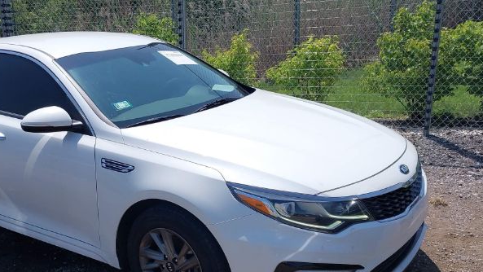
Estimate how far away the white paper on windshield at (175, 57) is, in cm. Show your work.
Edges: (158, 51), (197, 63)
True size ≈ 32.9 cm
Size in the image = sqrt((197 - 158)^2 + (63 - 51)^2) = 41 px
Focal length ≈ 610 px
Depth = focal length * true size / size in the image = 610 * 32.9 / 41 = 489.5 cm
